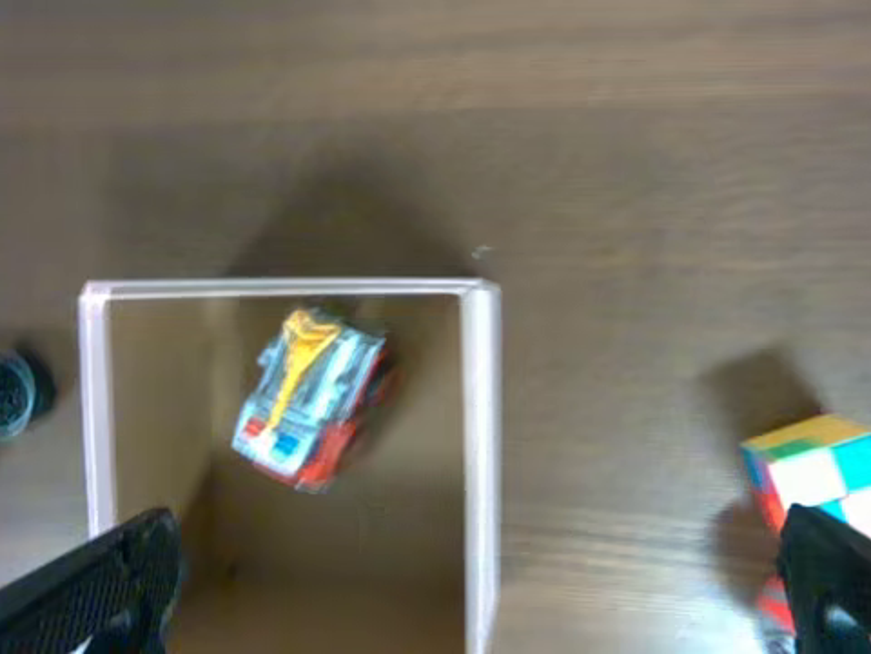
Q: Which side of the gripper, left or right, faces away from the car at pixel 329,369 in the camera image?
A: right
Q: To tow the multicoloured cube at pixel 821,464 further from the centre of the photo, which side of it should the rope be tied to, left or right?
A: right
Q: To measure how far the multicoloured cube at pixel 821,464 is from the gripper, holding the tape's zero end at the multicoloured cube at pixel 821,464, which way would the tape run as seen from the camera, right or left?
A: left
